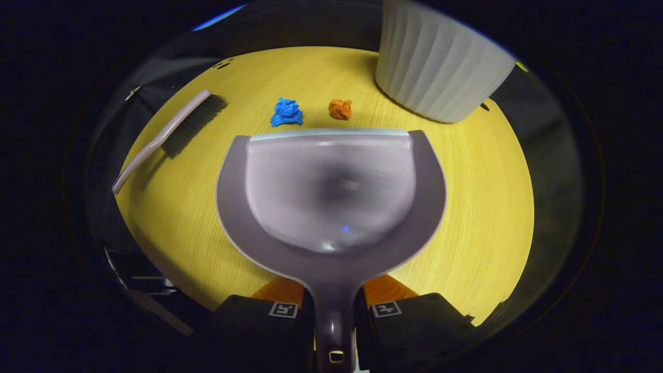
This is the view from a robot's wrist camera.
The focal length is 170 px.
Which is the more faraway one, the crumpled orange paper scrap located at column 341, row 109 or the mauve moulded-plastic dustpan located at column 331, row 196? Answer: The crumpled orange paper scrap.
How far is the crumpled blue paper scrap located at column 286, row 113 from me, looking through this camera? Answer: 18.3 cm.
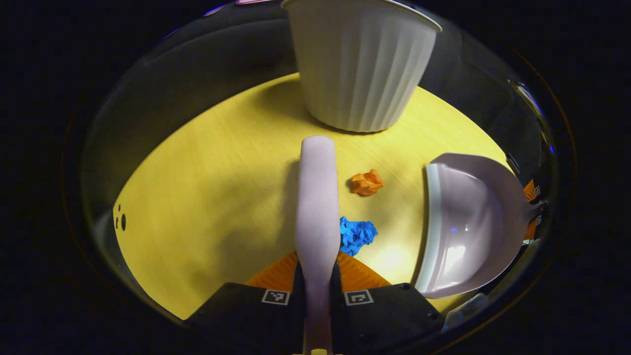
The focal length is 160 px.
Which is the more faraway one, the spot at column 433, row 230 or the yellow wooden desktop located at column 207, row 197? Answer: The yellow wooden desktop located at column 207, row 197.
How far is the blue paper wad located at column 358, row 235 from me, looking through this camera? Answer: 14.2 cm.
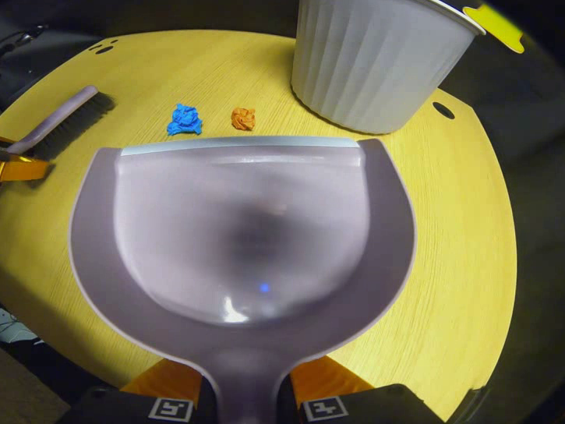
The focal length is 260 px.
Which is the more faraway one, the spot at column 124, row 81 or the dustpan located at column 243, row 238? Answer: The spot at column 124, row 81.
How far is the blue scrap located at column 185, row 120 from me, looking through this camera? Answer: 26.2 cm.
